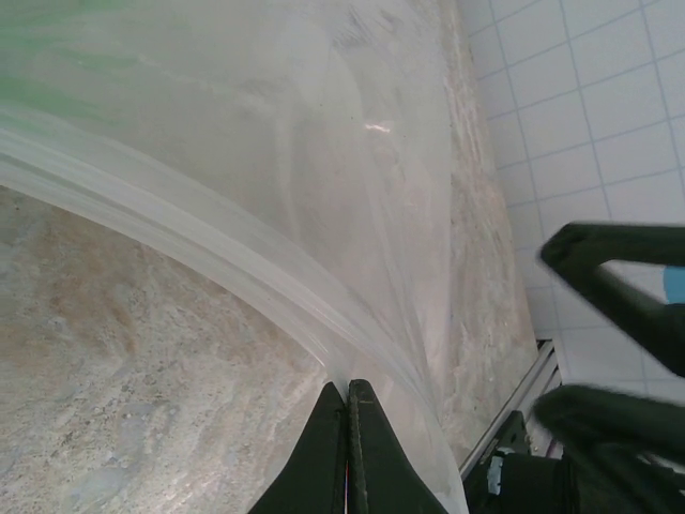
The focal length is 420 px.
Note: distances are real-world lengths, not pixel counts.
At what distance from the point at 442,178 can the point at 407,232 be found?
0.109 m

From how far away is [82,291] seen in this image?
0.171m

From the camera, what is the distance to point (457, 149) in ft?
1.631

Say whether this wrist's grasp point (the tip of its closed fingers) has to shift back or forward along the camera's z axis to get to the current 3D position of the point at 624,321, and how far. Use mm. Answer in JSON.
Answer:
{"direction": "forward", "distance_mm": 28}

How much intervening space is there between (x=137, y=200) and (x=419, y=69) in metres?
0.362

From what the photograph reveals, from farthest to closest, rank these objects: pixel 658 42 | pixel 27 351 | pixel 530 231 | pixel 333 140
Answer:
pixel 530 231, pixel 658 42, pixel 333 140, pixel 27 351

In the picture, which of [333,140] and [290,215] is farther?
[333,140]

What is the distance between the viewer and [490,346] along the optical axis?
0.479 metres

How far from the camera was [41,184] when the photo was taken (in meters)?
0.168

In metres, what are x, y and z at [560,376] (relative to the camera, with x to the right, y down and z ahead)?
(0.352, 0.189, 0.669)

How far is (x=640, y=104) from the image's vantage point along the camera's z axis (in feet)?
1.806

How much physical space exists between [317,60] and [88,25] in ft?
0.548

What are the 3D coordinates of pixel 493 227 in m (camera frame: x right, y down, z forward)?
(0.201, -0.041, 0.551)

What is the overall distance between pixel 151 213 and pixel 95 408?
88 mm

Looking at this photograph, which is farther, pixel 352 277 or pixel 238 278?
pixel 352 277

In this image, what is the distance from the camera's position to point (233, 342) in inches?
8.76

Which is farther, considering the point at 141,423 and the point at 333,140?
the point at 333,140

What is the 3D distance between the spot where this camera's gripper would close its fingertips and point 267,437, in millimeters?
153

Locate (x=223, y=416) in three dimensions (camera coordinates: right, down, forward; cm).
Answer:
(-6.0, 7.9, 21.1)

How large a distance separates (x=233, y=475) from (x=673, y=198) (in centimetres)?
62.6

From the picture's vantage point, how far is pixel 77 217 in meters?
0.174

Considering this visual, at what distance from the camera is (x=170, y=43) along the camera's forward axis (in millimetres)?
222

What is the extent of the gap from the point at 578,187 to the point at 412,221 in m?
0.364

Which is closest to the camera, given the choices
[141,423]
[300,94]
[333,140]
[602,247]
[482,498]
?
[602,247]

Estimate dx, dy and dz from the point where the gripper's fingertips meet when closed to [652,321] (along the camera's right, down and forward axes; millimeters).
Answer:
(90, -14, 26)

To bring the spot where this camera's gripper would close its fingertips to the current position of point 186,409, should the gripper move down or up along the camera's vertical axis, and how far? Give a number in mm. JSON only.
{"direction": "down", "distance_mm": 38}

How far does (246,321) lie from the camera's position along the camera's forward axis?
23.1 centimetres
